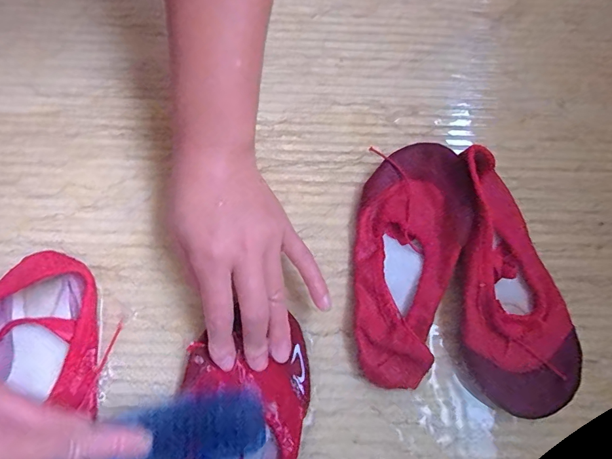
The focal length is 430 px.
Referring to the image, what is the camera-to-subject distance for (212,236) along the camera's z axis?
26.0 cm

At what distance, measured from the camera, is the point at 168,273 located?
0.314m

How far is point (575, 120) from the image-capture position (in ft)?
1.163

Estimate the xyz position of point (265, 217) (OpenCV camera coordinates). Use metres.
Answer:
(-0.026, -0.008, 0.279)

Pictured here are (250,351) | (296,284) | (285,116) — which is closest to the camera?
(250,351)

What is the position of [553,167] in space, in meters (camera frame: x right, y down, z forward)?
(0.196, -0.049, 0.340)

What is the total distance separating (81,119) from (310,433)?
297 millimetres

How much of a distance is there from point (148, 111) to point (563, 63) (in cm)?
35.1

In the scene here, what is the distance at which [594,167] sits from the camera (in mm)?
338

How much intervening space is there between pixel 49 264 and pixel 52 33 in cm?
20.9

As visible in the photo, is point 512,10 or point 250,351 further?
point 512,10

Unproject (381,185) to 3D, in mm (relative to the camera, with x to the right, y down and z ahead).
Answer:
(57, -33, 323)

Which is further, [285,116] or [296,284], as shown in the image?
[285,116]

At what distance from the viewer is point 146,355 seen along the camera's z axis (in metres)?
0.300

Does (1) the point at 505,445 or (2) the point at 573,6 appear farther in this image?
(2) the point at 573,6

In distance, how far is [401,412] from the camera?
294 millimetres

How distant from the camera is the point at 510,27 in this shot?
0.373 meters

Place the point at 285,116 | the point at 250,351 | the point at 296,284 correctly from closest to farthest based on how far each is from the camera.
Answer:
the point at 250,351
the point at 296,284
the point at 285,116

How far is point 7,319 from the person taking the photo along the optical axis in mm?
300

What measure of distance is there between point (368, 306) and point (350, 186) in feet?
0.308

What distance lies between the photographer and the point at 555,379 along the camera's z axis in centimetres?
28.2

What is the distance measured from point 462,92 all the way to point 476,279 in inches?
6.66

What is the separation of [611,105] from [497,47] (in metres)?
0.104
